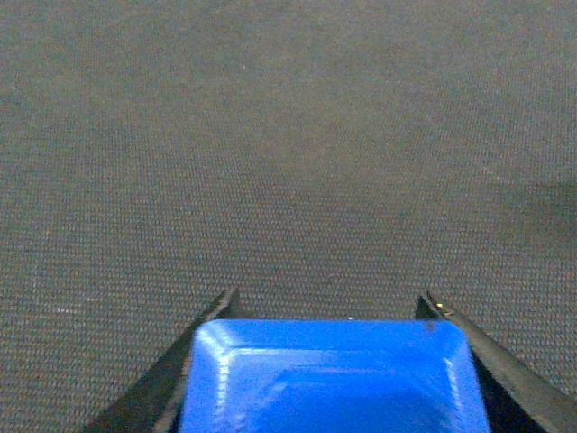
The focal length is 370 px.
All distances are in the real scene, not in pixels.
the point at [304, 408]–the point at [480, 14] distance: 25.5 cm
the point at [522, 79] or the point at [176, 408] nearer camera: The point at [176, 408]
the point at [123, 147] range from camera: 17.0 cm
the point at [480, 14] observed depth: 22.3 cm
the point at [401, 142] distance to camera: 16.9 cm
